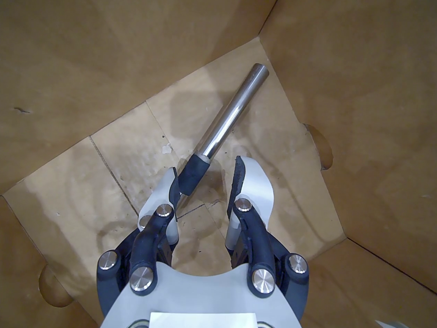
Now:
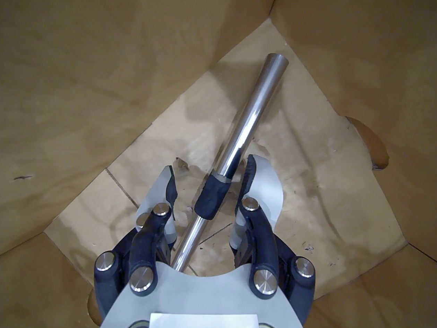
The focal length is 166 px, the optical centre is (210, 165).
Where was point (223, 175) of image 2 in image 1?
[205, 155]
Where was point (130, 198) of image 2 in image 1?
[109, 169]
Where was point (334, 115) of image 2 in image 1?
[297, 122]
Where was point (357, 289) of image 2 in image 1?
hidden
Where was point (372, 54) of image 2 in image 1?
[325, 74]
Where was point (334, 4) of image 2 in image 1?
[305, 34]
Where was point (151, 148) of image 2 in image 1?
[139, 123]
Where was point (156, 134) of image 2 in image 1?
[147, 111]
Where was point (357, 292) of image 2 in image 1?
hidden
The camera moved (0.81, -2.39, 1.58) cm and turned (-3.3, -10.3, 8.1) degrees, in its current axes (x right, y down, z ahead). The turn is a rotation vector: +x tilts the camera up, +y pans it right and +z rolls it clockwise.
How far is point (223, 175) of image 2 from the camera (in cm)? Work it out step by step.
Match in image 1: (205, 155)
Lens distortion: small
Corrected for the turn = (205, 155) rotated by (3.3, 10.3, -8.1) degrees = (233, 144)
Shift in y = 144 − 175 = -31 px
Pixels from centre = 144 − 165 = -21 px
Depth = (focal length × move down − pixels from centre × move ahead) / shift = (166 × (-2.39) − (-21) × 1.58) / (-31) = (-396.74 − (-33.18)) / (-31) = -363.56 / (-31) = 11.7 cm
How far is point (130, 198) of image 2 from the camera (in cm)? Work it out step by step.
Match in image 1: (109, 169)
Lens distortion: small
Corrected for the turn = (109, 169) rotated by (3.3, 10.3, -8.1) degrees = (147, 170)
Shift in y = 170 − 198 = -28 px
Pixels from centre = 170 − 165 = 5 px
Depth = (focal length × move down − pixels from centre × move ahead) / shift = (166 × (-2.39) − 5 × 1.58) / (-28) = (-396.74 − 7.9) / (-28) = -404.64 / (-28) = 14.5 cm
